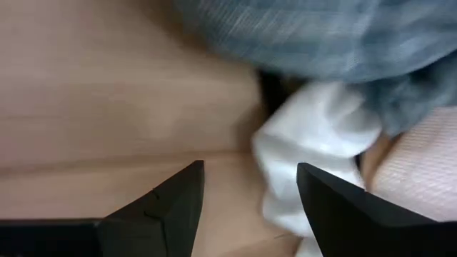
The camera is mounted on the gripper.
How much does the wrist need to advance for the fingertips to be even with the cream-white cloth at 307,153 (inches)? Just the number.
0.5
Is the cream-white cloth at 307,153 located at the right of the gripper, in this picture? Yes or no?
yes
